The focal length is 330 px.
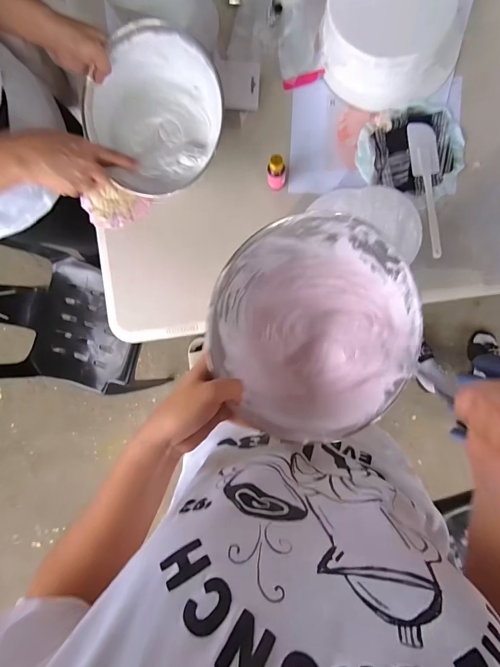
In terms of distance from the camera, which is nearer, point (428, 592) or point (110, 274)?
point (428, 592)

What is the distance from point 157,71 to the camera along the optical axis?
21.82 inches

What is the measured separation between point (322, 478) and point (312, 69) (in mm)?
695

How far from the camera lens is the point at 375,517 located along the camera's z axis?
0.263 m

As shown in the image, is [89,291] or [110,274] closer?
[110,274]

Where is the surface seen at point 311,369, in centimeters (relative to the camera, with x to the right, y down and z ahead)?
(7.6, 4.5, 41.0)

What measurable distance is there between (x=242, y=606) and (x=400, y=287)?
0.339 metres

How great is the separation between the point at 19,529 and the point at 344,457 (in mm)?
1732

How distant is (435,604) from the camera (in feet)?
0.633

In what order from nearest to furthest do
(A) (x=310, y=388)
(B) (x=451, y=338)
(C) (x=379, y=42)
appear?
(A) (x=310, y=388) → (C) (x=379, y=42) → (B) (x=451, y=338)

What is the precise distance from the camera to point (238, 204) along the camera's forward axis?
0.587 m

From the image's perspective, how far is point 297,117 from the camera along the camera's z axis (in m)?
0.612

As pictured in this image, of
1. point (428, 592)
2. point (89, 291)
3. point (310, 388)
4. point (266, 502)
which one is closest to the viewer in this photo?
point (428, 592)

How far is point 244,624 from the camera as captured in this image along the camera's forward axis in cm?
18.3

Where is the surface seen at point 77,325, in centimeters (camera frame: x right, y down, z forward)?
(-53.7, -2.4, 102.5)

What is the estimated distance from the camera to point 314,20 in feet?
1.937

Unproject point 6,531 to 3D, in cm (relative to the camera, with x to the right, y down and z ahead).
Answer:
(-108.8, 88.4, 147.0)

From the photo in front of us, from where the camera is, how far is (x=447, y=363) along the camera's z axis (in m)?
1.339

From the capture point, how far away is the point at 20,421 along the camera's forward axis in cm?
144.5

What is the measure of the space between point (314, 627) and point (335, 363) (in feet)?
0.832

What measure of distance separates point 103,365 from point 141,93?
70.6 cm

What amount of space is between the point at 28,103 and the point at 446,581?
824 millimetres
